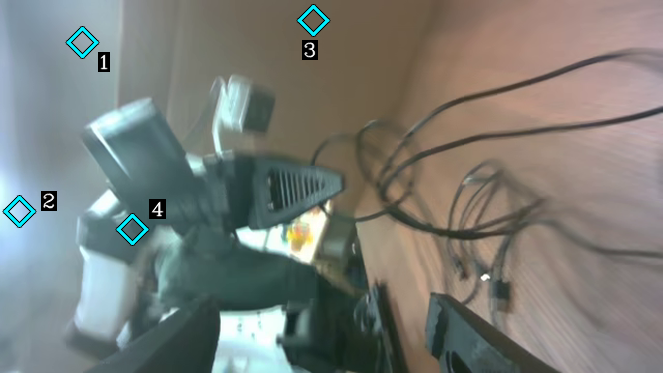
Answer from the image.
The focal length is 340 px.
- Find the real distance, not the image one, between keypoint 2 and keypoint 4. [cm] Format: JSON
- {"estimate_cm": 152.7}
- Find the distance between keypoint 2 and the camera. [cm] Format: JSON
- {"estimate_cm": 139.5}
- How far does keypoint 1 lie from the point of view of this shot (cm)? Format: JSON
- {"estimate_cm": 106.6}
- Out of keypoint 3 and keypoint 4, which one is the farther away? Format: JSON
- {"estimate": "keypoint 3"}
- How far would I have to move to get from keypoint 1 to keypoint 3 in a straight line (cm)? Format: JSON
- {"estimate_cm": 79.4}
